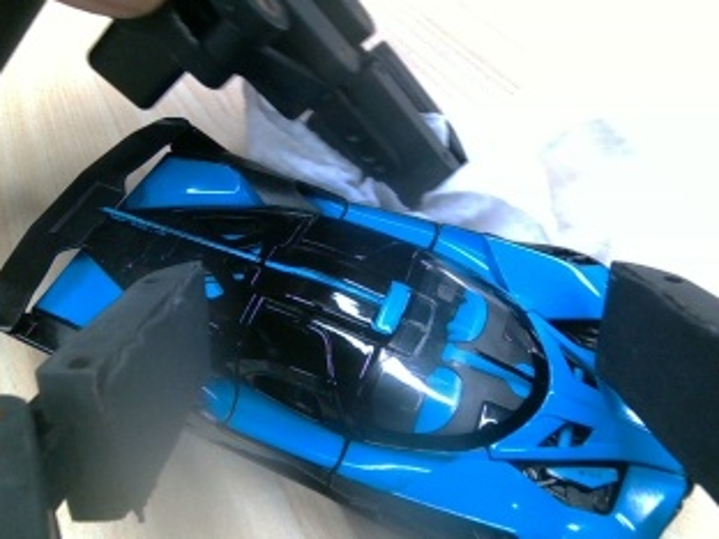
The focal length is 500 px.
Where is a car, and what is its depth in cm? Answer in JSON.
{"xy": [404, 383], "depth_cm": 9.4}
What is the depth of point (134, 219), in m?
0.121
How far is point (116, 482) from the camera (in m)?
0.061
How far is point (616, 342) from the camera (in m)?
0.084
